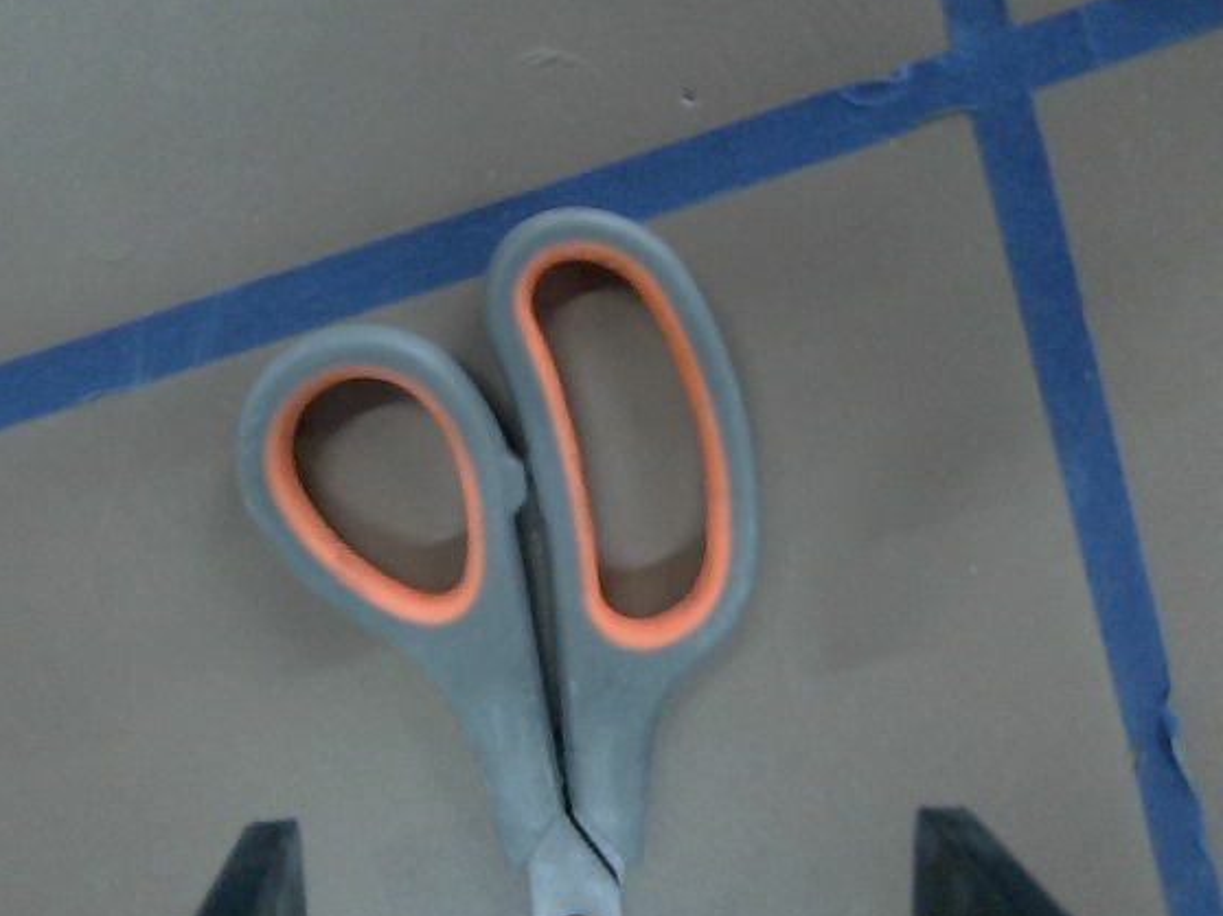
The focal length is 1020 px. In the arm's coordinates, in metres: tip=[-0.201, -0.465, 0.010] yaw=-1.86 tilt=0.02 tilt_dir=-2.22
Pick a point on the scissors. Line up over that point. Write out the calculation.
Scissors: at (535, 645)
Where the gripper would land: (597, 818)
Offset right in the image ≈ -0.009 m
Offset up in the image ≈ 0.030 m
Image right, in the arm's axes = (cos(yaw), sin(yaw)) = (cos(-1.86), sin(-1.86)) = (-0.285, -0.958)
Image up, in the arm's axes = (-sin(yaw), cos(yaw)) = (0.958, -0.285)
Move = offset right · image right + offset up · image up = -0.009 · (-0.285, -0.958) + 0.030 · (0.958, -0.285) = (0.031, 0.000) m
Target = tip + move = (-0.201, -0.465) + (0.031, 0.000) = (-0.170, -0.465) m
Distance to move = √(0.031² + 0.000²) = 0.031 m
Already lined up (within 0.02 m)? 0.031 ≥ 0.02, so no
